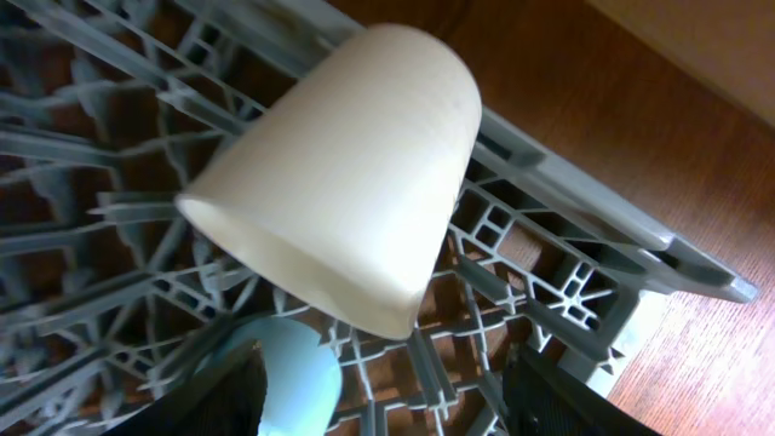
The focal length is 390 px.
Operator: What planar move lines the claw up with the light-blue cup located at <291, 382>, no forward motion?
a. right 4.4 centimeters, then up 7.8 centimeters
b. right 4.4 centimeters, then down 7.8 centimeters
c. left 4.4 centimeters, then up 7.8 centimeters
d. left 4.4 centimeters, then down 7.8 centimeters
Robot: d. left 4.4 centimeters, then down 7.8 centimeters
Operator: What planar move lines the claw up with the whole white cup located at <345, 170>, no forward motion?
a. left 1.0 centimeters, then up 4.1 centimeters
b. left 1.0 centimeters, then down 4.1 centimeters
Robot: a. left 1.0 centimeters, then up 4.1 centimeters
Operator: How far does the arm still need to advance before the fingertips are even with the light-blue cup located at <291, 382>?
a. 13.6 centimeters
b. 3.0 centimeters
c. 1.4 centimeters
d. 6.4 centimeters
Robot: d. 6.4 centimeters
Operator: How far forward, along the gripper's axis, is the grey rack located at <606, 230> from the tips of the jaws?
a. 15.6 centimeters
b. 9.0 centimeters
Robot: b. 9.0 centimeters
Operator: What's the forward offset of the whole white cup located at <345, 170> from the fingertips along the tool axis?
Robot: 2.2 centimeters.
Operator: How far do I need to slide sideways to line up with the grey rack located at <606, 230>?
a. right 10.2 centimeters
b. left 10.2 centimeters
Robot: a. right 10.2 centimeters
